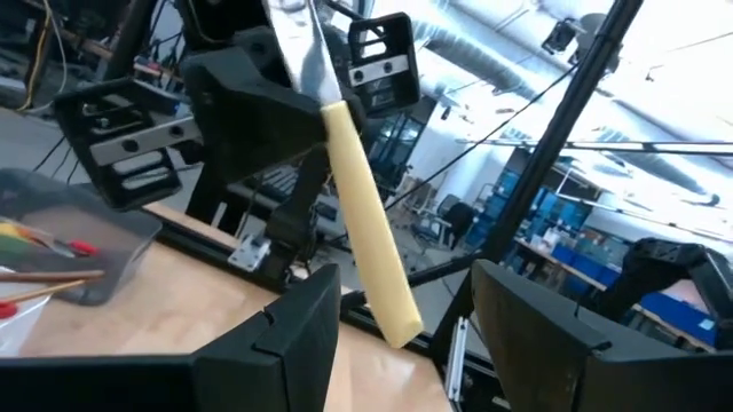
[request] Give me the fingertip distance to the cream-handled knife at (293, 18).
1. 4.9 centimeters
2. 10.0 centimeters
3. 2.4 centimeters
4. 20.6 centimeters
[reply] 2. 10.0 centimeters
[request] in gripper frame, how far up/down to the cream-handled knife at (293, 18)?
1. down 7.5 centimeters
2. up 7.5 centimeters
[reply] 2. up 7.5 centimeters
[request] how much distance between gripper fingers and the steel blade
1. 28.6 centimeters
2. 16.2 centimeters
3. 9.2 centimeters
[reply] 3. 9.2 centimeters
